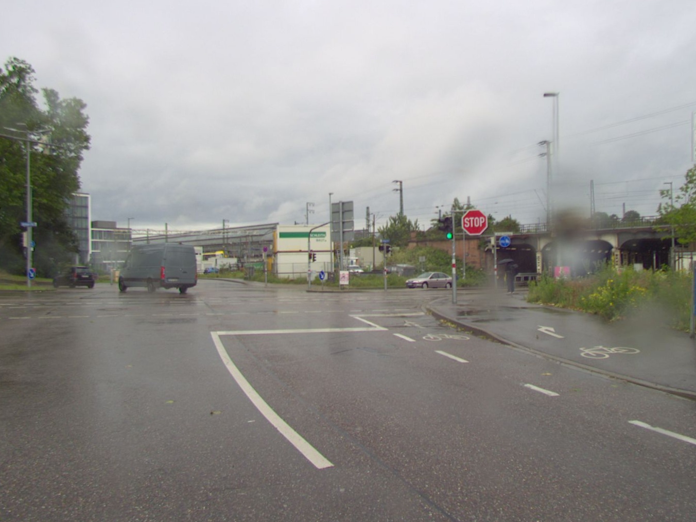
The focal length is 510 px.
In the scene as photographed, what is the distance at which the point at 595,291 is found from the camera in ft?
42.5

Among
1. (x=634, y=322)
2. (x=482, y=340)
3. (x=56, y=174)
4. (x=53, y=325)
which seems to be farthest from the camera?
(x=56, y=174)

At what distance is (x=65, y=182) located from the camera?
180 feet

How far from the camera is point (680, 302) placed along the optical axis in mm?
11104

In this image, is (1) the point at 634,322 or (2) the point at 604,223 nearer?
(1) the point at 634,322

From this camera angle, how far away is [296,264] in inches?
2182

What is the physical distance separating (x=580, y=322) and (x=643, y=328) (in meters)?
2.98

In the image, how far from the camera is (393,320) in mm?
13092

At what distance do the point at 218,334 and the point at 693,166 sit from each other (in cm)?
2164

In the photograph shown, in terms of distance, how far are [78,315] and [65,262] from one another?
48949mm

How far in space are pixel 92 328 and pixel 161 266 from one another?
51.2 feet

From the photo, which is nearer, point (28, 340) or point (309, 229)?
point (28, 340)

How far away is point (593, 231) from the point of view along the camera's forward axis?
50832mm

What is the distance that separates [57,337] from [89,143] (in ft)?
170

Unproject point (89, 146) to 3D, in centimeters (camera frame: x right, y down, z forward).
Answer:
(-2782, -1198, 5620)

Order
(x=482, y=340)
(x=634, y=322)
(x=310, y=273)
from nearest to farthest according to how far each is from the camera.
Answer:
1. (x=482, y=340)
2. (x=634, y=322)
3. (x=310, y=273)

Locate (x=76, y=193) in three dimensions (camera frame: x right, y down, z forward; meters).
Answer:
(-28.23, -6.88, 54.41)

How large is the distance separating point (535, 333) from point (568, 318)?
601cm

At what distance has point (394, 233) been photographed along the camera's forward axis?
7946 cm

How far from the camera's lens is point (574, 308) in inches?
537

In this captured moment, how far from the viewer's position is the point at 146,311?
52.4 ft

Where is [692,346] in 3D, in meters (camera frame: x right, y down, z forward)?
(6.15, 1.48, 9.00)
